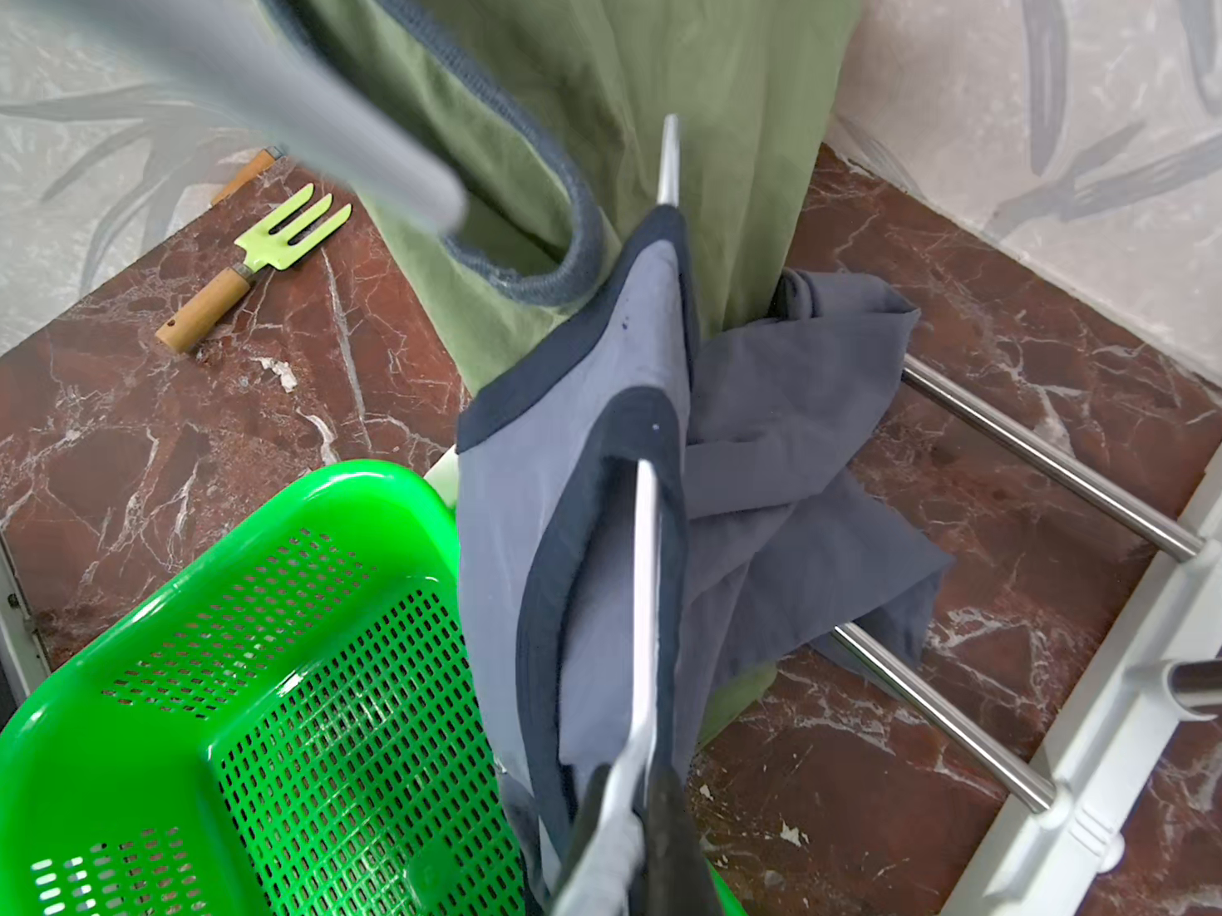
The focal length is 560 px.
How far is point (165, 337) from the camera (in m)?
0.461
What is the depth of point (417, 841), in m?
0.326
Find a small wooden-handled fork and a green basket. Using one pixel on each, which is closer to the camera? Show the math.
Small wooden-handled fork: at (268, 245), depth ≈ 50.5 cm
Green basket: at (235, 800), depth ≈ 34.7 cm
Comparison: 34.7 < 50.5
Answer: green basket
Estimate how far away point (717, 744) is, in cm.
33.3
